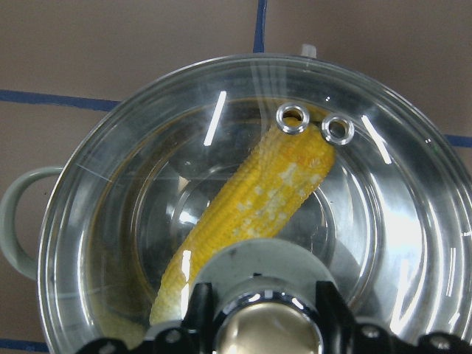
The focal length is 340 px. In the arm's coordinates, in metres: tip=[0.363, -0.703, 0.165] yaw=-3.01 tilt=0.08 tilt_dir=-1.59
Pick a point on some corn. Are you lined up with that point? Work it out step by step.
Corn: at (285, 167)
Going straight down, the gripper lands at: (262, 300)
Offset right in the picture ≈ 0.021 m
Offset up in the picture ≈ 0.062 m
Picture right, in the arm's axes = (cos(yaw), sin(yaw)) = (cos(-3.01), sin(-3.01)) = (-0.991, -0.131)
Picture up, in the arm's axes = (-sin(yaw), cos(yaw)) = (0.131, -0.991)
Move = offset right × picture right + offset up × picture up = 0.021 × (-0.991, -0.131) + 0.062 × (0.131, -0.991) = (-0.013, -0.064) m
Target = tip + move = (0.363, -0.703) + (-0.013, -0.064) = (0.350, -0.767) m
Length of the move = √((-0.013)² + (-0.064)²) = 0.065 m
Lined up (within 0.02 m)? 0.065 ≥ 0.02, so no
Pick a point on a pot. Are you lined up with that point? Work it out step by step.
Pot: at (386, 221)
Going straight down, the gripper lands at: (262, 300)
Offset right in the picture ≈ 0.097 m
Offset up in the picture ≈ 0.021 m
Picture right, in the arm's axes = (cos(yaw), sin(yaw)) = (cos(-3.01), sin(-3.01)) = (-0.991, -0.131)
Picture up, in the arm's axes = (-sin(yaw), cos(yaw)) = (0.131, -0.991)
Move = offset right × picture right + offset up × picture up = 0.097 × (-0.991, -0.131) + 0.021 × (0.131, -0.991) = (-0.093, -0.034) m
Target = tip + move = (0.363, -0.703) + (-0.093, -0.034) = (0.270, -0.737) m
Length of the move = √((-0.093)² + (-0.034)²) = 0.099 m
Lined up (within 0.02 m)? 0.099 ≥ 0.02, so no
